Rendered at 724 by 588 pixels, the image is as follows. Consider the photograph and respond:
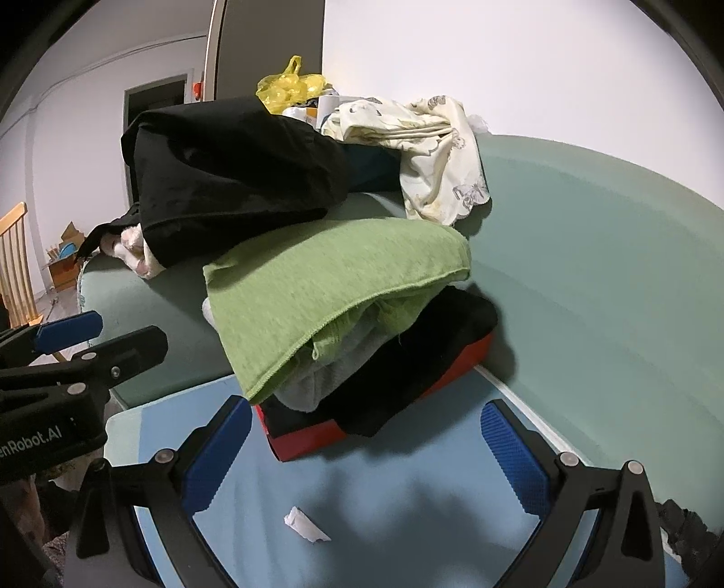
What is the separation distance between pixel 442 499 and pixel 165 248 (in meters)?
0.413

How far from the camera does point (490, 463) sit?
11.10 inches

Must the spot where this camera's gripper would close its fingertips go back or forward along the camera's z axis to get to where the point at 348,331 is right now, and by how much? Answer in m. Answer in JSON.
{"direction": "forward", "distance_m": 0.090}

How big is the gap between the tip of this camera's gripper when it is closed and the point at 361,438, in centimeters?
22.8

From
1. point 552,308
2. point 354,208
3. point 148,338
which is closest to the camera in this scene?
point 148,338

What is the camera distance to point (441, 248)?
284 mm

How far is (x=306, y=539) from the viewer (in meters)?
0.210

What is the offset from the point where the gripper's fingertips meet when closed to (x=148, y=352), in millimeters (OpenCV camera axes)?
(-87, -20, -41)

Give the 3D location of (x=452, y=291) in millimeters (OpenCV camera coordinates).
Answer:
(117, -27, 353)

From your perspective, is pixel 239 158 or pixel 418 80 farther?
pixel 418 80

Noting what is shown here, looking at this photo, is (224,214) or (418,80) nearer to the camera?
(224,214)

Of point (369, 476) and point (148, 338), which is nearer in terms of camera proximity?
point (148, 338)

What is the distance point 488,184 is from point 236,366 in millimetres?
430

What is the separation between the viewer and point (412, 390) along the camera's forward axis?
28.3 cm

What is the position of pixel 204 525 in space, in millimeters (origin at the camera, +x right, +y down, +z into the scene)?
(-173, 234, 201)

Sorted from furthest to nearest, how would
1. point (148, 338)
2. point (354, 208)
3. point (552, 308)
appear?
1. point (354, 208)
2. point (552, 308)
3. point (148, 338)

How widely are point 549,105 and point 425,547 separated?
0.648m

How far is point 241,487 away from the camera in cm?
25.3

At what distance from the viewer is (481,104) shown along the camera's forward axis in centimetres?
40.2

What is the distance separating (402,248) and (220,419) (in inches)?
8.86

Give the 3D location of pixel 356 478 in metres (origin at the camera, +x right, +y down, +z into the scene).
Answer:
(-0.007, 0.188, 0.276)

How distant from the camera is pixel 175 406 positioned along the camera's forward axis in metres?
0.339

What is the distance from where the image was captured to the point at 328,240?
0.283m

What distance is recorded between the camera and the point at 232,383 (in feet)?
1.287

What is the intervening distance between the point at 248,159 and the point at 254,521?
0.383 meters

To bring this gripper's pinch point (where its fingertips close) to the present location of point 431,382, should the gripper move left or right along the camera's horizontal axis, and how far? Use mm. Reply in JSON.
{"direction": "right", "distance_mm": 73}

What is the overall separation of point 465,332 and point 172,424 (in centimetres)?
41.4
